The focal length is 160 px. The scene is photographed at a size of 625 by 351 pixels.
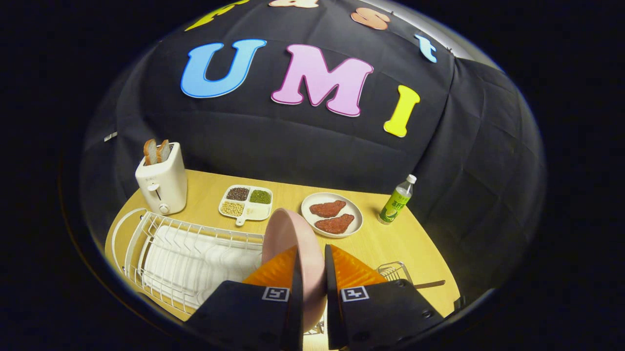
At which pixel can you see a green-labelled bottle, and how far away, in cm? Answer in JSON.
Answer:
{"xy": [398, 201], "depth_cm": 44.9}

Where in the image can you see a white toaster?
(163, 185)

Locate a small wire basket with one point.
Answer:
[394, 271]

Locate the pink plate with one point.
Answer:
(288,234)

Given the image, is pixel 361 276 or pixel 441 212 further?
pixel 441 212

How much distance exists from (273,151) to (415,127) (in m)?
0.690

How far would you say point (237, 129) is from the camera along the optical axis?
0.471 m

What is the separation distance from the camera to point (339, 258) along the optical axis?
113 millimetres

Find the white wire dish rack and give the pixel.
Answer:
(161,243)

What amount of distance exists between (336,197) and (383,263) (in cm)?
29.2

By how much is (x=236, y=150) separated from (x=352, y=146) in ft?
1.485

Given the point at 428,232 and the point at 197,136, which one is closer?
the point at 197,136

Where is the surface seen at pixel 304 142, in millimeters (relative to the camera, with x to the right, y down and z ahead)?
(-44, -166, 561)

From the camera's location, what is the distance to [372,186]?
2.619 feet

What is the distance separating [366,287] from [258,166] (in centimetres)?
58.4

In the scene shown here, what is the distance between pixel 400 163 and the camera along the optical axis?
30.05 inches

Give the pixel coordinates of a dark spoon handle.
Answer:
(430, 283)

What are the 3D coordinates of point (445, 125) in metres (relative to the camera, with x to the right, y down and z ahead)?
(0.755, -0.382, 0.648)

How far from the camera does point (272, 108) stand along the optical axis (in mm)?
461

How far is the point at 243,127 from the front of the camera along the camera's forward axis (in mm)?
474

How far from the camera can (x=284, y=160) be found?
58.9 cm

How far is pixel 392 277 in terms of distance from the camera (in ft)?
0.953

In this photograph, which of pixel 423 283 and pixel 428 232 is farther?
pixel 428 232
